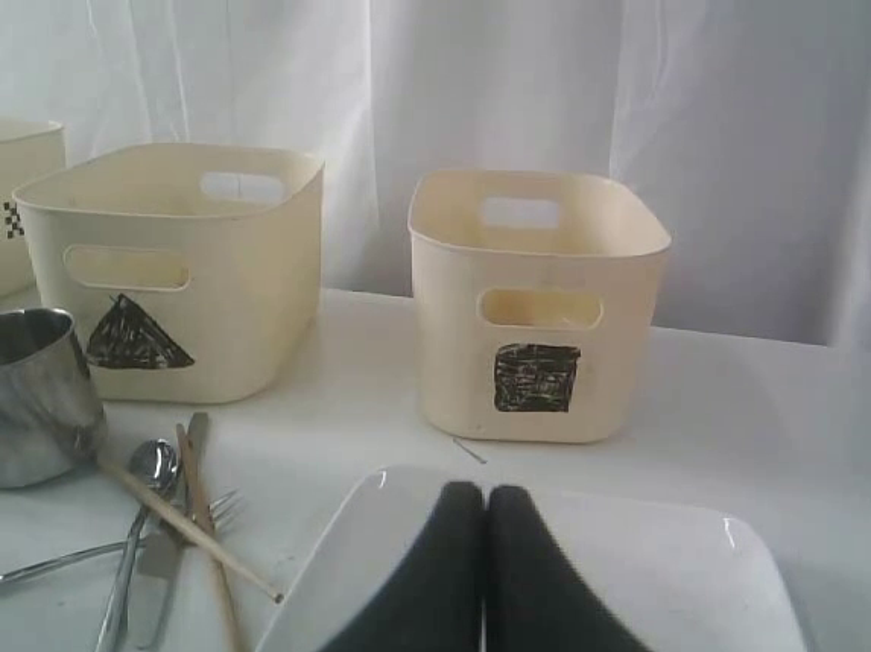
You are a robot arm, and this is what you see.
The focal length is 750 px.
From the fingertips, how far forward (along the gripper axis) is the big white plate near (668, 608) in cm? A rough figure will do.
22

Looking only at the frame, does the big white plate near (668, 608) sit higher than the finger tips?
no

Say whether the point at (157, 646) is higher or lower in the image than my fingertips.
lower

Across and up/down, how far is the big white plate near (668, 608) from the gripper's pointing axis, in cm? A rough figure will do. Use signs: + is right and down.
(10, 20)

